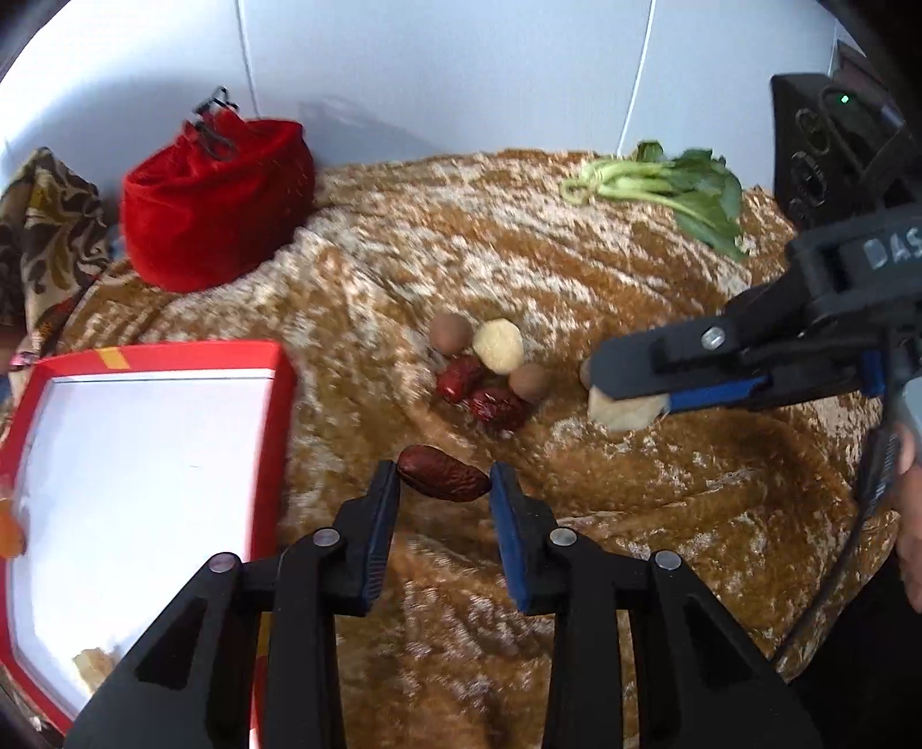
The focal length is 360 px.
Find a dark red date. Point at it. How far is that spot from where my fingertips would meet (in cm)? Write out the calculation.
Where the fingertips would meet: at (443, 470), depth ≈ 13.1 cm
Dark red date: at (444, 481), depth ≈ 11.4 cm
Forward = object depth - fingertip depth = 11.4 - 13.1 = -1.7 cm
Right of the fingertips ≈ 0.0 cm
Down from the fingertips ≈ -0.1 cm
Total distance = sqrt(forward^2 + right^2 + down^2) = sqrt((-1.7)^2 + 0.0^2 + (-0.1)^2) = 1.7 cm
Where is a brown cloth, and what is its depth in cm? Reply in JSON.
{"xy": [663, 519], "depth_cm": 13.3}
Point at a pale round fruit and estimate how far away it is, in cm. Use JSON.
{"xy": [497, 344], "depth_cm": 18.4}
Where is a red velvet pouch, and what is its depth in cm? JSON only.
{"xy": [214, 202], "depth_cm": 17.0}
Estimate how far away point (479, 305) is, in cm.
20.8
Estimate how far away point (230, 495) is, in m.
0.138
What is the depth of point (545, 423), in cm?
17.8
